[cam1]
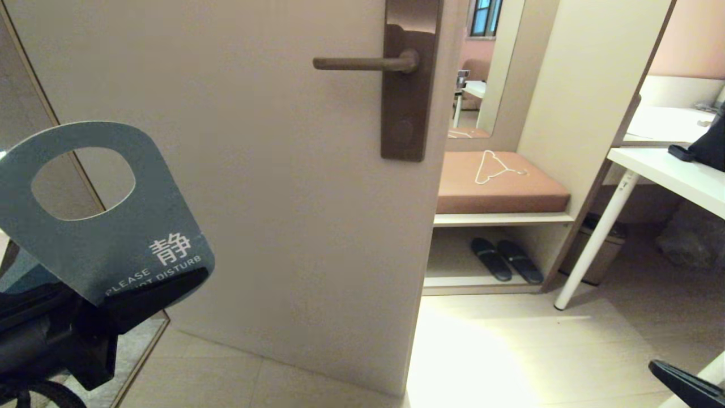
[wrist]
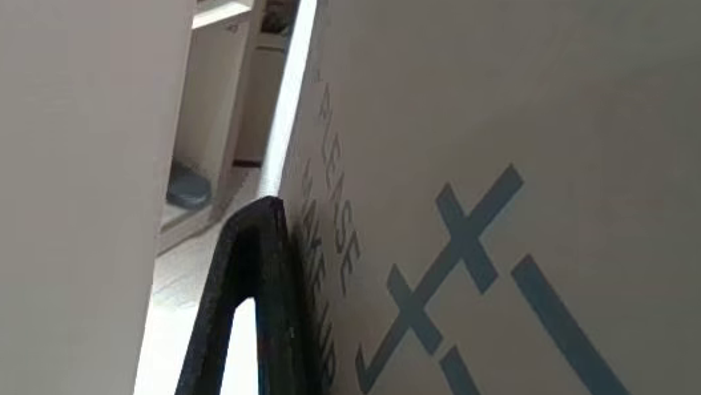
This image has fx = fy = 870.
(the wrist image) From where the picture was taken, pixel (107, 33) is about 0.46 metres away.
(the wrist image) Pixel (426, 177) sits 0.08 metres from the camera.
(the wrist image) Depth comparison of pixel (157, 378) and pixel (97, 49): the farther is pixel (157, 378).
